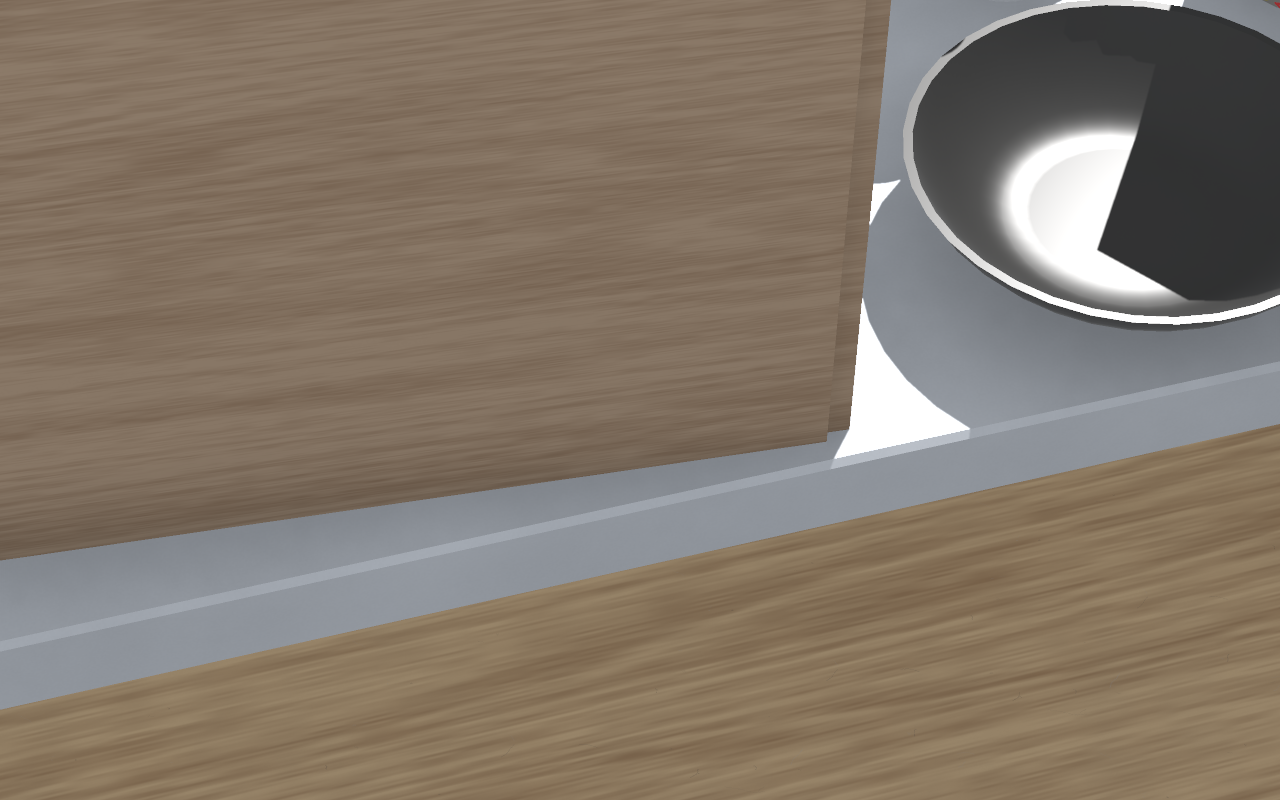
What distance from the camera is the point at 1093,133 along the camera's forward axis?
0.99 m

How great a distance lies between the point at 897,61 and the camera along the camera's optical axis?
3.332 ft

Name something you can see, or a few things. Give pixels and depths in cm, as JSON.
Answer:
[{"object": "bowl", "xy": [1109, 161], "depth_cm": 97.8}]

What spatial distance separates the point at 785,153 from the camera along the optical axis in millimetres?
810

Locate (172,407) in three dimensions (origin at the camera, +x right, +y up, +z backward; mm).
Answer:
(-128, -2, -835)

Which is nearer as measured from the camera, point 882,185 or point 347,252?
point 347,252

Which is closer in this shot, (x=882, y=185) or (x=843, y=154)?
(x=843, y=154)

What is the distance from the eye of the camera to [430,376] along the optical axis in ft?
2.78

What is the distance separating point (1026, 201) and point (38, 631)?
13.29 inches

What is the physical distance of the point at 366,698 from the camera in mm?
1720

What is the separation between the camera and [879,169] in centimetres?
98.0

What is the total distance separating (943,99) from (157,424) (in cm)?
28.2

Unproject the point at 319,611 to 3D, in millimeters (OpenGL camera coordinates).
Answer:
(-92, -61, -875)

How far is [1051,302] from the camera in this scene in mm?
898

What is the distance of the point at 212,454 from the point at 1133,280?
29.2 centimetres

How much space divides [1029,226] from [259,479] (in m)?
0.26

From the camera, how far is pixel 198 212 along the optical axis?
0.78m

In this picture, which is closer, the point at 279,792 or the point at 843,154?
the point at 843,154
